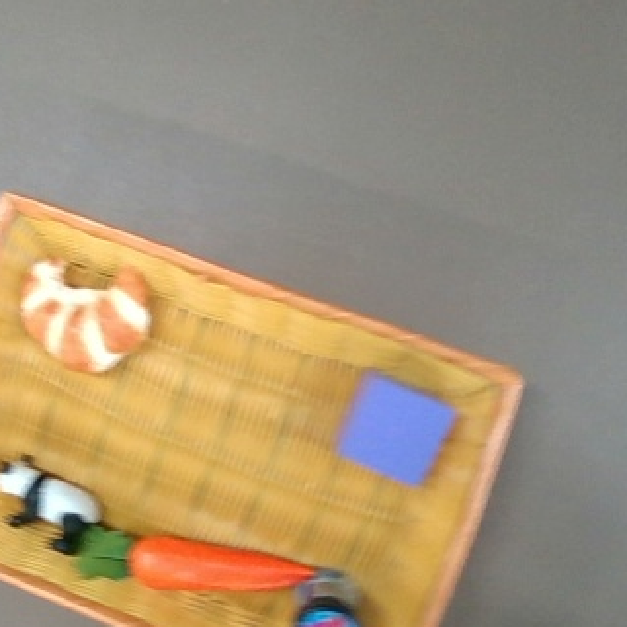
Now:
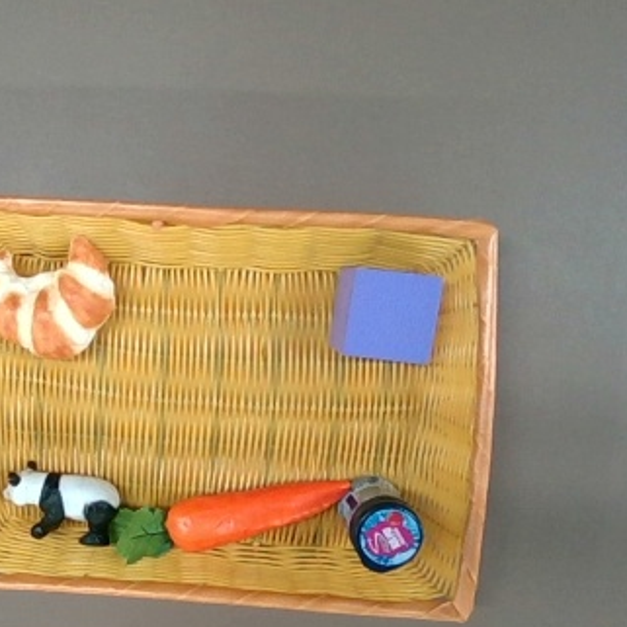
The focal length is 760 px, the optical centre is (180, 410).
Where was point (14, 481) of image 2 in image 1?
[4, 469]
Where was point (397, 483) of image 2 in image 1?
[360, 585]
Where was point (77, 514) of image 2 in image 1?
[52, 518]
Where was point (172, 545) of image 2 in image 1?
[130, 575]
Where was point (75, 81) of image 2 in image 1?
[172, 117]
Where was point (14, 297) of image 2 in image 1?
[53, 304]
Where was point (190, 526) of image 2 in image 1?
[151, 563]
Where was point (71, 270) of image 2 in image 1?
[112, 296]
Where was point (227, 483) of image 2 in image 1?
[202, 533]
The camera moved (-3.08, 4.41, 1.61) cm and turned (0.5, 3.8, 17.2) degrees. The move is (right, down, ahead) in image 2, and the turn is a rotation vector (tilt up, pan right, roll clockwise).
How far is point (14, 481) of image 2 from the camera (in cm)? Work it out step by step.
Match in image 1: (4, 469)
Lens distortion: small
With the camera's turn undone = (4, 469) rotated by (-0.5, -3.8, -17.2) degrees = (-22, 535)
Shift in y = 535 − 481 = 54 px
Pixels from centre = 535 − 410 = 125 px
Depth = (focal length × move down − pixels from centre × move ahead) / shift = (760 × 4.41 − 125 × 1.61) / 54 = (3351.6 − 201.25) / 54 = 3150.35 / 54 = 58.3 cm
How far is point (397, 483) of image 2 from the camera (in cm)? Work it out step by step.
Match in image 1: (360, 585)
Lens distortion: small
With the camera's turn undone = (360, 585) rotated by (-0.5, -3.8, -17.2) degrees = (352, 536)
Shift in y = 536 − 483 = 53 px
Pixels from centre = 536 − 410 = 126 px
Depth = (focal length × move down − pixels from centre × move ahead) / shift = (760 × 4.41 − 126 × 1.61) / 53 = (3351.6 − 202.86) / 53 = 3148.74 / 53 = 59.4 cm
